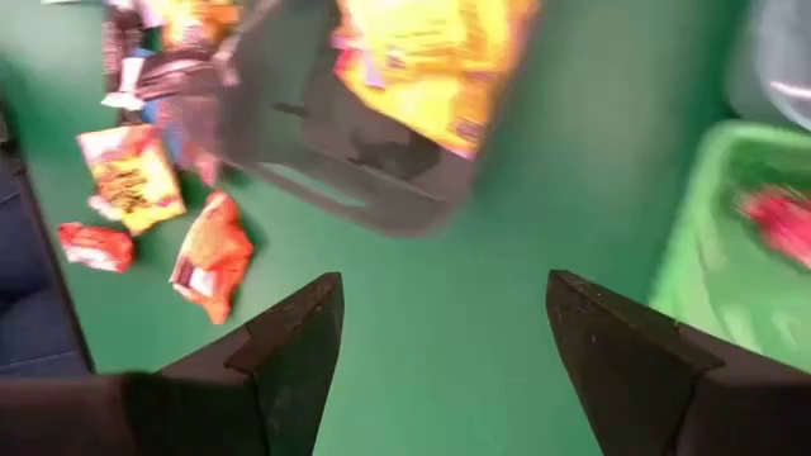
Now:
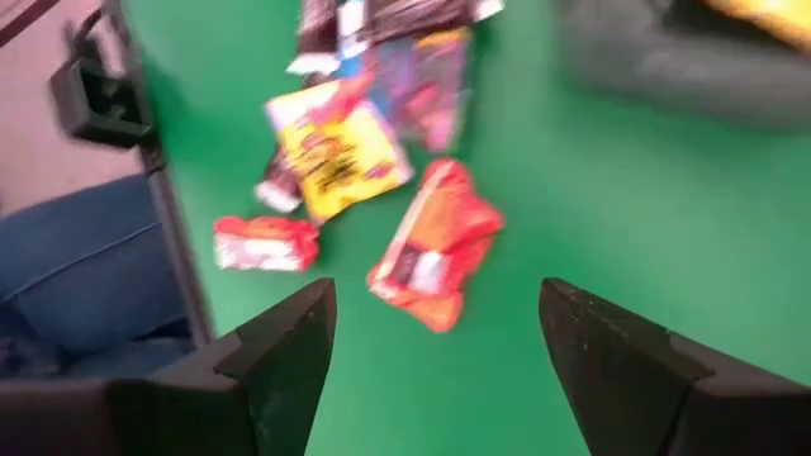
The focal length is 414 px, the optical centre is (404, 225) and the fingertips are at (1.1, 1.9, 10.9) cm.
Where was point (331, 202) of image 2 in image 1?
[138, 219]
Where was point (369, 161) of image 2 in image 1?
[157, 192]
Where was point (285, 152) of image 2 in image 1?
[98, 178]
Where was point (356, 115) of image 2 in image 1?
[146, 154]
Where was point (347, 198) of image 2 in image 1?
[149, 217]
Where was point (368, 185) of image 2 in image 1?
[160, 210]
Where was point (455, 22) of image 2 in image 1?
[206, 89]
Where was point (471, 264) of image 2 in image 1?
[235, 278]
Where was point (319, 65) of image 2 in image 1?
[126, 102]
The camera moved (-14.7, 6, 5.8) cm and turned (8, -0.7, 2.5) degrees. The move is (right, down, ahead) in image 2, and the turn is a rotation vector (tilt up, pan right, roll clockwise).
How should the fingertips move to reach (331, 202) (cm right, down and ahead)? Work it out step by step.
In image 1: (138, 219)
Lens distortion: small
With the camera's turn undone = (138, 219) rotated by (-8, 0.7, -2.5) degrees = (144, 288)
Disparity in x = 144 - 331 = -187 px
Pixels from centre = 144 - 404 = -260 px
Depth = (focal length · move right - pixels from centre · move ahead) / disparity = (414 · (-14.7) - (-260) · 5.8) / (-187) = (-6085.8 - (-1508)) / (-187) = -4577.8 / (-187) = 24.5 cm
Right of the camera = (x - centre x) · depth / focal length = (331 - 404) · 24.5 / 414 = -4.3 cm
Down from the camera = (y - centre y) · depth / focal length = (202 - 225) · 24.5 / 414 = -1.4 cm
From the fingertips = (right, down, depth) - fingertips = (-4.3, -1.4, 24.5) - (1.1, 1.9, 10.9) = (-5.4, -3.3, 13.6) cm
Would closing now pinch that exact spot? no
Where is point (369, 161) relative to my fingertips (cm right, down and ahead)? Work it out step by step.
In image 1: (157, 192)
Lens distortion: small
With the camera's turn undone = (157, 192) rotated by (-8, 0.7, -2.5) degrees = (164, 261)
Disparity in x = 164 - 369 = -205 px
Pixels from centre = 164 - 404 = -240 px
Depth = (focal length · move right - pixels from centre · move ahead) / disparity = (414 · (-14.7) - (-240) · 5.8) / (-205) = (-6085.8 - (-1392)) / (-205) = -4693.8 / (-205) = 22.9 cm
Right of the camera = (x - centre x) · depth / focal length = (369 - 404) · 22.9 / 414 = -1.9 cm
Down from the camera = (y - centre y) · depth / focal length = (161 - 225) · 22.9 / 414 = -3.5 cm
From the fingertips = (right, down, depth) - fingertips = (-1.9, -3.5, 22.9) - (1.1, 1.9, 10.9) = (-3.0, -5.4, 12.0) cm
Would closing now pinch that exact spot? no
